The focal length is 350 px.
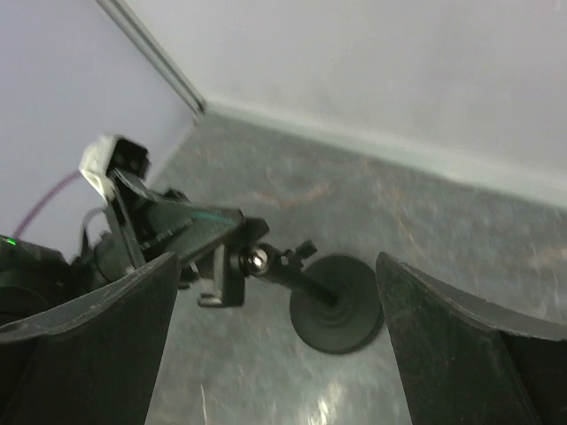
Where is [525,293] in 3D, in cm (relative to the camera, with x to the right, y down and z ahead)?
(23.4, 7.7, 32.9)

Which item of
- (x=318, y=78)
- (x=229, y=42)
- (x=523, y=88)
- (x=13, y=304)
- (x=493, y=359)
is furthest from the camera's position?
(x=229, y=42)

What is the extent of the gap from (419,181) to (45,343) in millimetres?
430

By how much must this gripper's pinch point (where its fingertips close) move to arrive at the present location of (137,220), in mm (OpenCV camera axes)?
(-114, -15, 129)

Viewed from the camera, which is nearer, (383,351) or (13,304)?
(13,304)

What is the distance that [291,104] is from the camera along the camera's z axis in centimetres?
55.0

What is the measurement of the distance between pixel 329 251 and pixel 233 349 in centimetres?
17.0

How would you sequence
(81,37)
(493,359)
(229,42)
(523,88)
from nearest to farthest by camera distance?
(493,359)
(523,88)
(229,42)
(81,37)

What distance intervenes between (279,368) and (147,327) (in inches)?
12.44

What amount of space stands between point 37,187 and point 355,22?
57.0 centimetres

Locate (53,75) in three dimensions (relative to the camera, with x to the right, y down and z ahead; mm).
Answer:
(-368, -222, 552)

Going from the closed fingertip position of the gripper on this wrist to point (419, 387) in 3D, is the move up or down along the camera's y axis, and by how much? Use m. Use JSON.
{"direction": "down", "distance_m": 0.032}

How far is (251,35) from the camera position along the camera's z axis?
460 millimetres

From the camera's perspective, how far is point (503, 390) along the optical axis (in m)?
0.065

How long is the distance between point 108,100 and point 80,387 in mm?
660

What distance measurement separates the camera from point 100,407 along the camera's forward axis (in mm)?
84

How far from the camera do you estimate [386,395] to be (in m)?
0.338

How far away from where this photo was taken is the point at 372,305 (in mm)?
370

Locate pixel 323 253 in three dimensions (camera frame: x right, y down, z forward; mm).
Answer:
(53, 51, 439)

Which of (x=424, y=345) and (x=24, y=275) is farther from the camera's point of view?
(x=24, y=275)

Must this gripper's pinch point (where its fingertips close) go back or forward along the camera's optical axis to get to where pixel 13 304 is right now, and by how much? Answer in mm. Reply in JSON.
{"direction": "forward", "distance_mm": 102}

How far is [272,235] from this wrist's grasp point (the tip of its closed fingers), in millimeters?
338

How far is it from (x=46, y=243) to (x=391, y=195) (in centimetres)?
60.7

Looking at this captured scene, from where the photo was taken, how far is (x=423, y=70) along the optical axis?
1.140 ft

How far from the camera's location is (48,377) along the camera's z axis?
0.066 meters

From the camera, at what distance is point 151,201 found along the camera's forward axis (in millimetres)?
279

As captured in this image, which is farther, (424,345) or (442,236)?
(442,236)
